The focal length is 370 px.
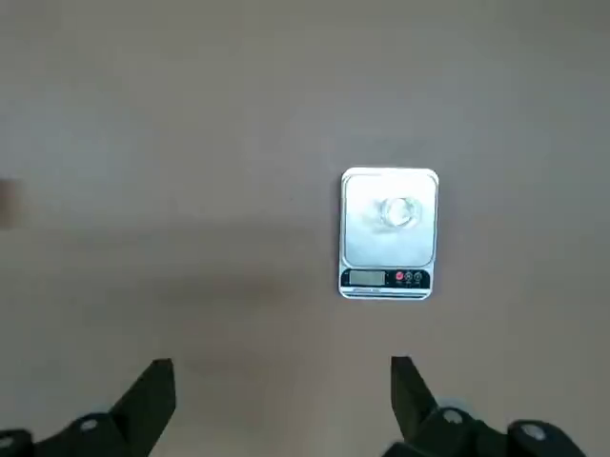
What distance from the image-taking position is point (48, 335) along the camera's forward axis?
61.8cm

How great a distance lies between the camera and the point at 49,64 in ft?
1.86

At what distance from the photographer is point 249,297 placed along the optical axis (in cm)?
60.3

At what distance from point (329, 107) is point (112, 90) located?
1.105 ft

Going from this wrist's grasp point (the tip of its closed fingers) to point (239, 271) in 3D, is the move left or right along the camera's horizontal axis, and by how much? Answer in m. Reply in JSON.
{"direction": "left", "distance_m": 0.099}

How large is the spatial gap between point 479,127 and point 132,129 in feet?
1.77

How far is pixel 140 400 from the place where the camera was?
112 millimetres

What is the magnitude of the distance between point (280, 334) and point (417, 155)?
0.36 metres

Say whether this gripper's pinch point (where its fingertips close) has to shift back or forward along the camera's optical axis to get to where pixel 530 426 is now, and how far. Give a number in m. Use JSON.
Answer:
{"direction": "back", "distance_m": 0.066}

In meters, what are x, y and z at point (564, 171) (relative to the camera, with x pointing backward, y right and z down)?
(-0.567, 0.401, -0.091)

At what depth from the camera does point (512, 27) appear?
0.54m

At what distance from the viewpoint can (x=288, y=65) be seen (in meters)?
0.56

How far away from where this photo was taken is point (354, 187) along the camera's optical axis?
55.0 cm

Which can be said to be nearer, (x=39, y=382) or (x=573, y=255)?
(x=573, y=255)

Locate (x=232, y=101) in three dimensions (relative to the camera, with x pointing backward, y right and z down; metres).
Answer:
(-0.567, -0.114, -0.199)

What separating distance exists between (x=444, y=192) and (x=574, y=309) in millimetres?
288

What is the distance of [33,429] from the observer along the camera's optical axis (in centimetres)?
63.7

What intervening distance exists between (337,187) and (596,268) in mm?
432

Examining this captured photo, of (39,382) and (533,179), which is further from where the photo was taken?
(39,382)

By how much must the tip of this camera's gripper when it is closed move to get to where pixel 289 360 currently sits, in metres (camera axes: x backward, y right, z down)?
(-0.458, -0.020, 0.163)

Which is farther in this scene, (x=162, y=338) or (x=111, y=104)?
(x=162, y=338)

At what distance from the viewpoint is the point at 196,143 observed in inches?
22.69

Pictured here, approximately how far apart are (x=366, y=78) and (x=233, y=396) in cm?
56.1

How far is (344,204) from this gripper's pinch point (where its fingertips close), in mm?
415

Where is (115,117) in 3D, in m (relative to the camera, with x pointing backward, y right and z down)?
(-0.574, -0.298, -0.177)
